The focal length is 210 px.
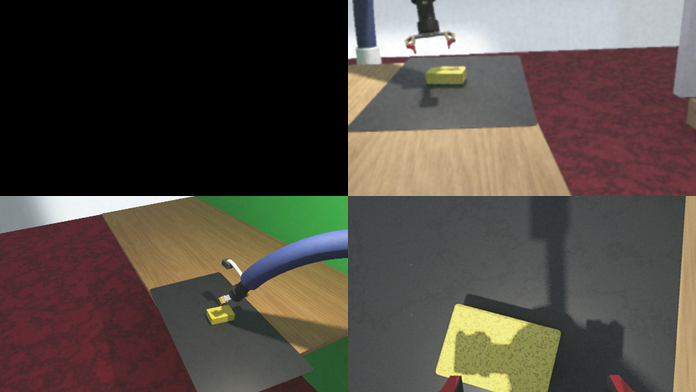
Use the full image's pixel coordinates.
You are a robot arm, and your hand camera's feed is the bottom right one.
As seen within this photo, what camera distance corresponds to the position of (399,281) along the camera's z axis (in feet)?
0.805

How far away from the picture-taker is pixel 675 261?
22.6cm

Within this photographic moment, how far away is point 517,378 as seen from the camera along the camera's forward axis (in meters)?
0.183

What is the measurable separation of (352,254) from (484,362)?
214mm

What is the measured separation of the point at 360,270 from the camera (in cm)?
25.1

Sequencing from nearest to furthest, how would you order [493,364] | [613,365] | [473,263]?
[493,364] → [613,365] → [473,263]

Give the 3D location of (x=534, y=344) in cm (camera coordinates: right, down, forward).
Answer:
(1.1, 4.4, 18.6)

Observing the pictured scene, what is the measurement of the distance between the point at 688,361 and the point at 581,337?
0.107 m

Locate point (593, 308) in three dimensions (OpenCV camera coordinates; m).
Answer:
(0.076, 0.016, 0.225)

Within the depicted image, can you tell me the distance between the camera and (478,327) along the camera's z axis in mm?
191

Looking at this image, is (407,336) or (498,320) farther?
(407,336)

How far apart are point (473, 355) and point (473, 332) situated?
0.020 metres

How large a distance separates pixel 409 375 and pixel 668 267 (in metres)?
0.302

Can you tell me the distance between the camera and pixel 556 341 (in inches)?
7.28

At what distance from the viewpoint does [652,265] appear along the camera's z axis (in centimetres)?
22.7

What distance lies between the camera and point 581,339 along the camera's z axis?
22.1 centimetres

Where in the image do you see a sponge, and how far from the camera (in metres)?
(498,351), 0.187 metres

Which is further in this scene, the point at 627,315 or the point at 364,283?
the point at 364,283
